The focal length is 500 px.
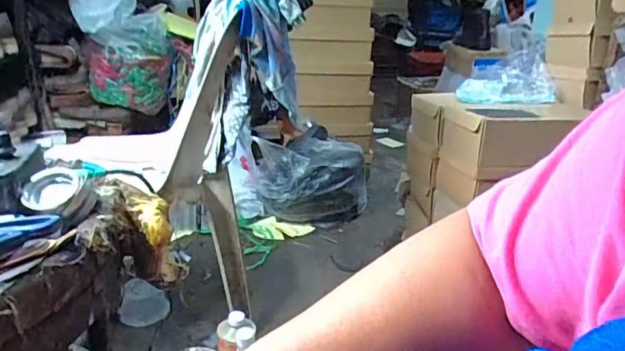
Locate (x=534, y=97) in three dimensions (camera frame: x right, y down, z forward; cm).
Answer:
(56.8, -20.0, 129.4)

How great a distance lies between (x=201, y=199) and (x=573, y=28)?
0.99 metres

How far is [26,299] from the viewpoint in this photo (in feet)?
1.10

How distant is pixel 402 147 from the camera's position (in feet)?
7.90

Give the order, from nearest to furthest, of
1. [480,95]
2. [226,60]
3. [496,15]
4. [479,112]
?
[226,60] < [479,112] < [480,95] < [496,15]

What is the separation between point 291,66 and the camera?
2.949ft

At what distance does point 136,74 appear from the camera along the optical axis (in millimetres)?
1694

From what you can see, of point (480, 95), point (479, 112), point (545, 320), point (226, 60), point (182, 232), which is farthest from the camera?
point (182, 232)

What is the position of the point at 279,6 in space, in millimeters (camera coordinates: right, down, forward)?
(-57, -291, 864)

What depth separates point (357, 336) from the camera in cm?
28.4

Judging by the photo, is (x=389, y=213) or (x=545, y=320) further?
(x=389, y=213)

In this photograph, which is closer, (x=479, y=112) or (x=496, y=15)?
(x=479, y=112)

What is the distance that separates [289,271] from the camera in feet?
4.68

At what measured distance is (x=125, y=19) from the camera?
1.63 m

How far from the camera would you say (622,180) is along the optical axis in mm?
209

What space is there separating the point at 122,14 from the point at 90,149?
0.69m

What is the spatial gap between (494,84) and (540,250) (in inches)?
44.88

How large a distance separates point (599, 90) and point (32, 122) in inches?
61.60

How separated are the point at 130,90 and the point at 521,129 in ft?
4.10

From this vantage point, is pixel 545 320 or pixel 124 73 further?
pixel 124 73

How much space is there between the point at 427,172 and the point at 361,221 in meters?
0.43

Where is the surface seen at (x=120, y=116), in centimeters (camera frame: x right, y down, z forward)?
(-65.3, -19.9, 170.7)

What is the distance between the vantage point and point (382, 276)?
305 mm
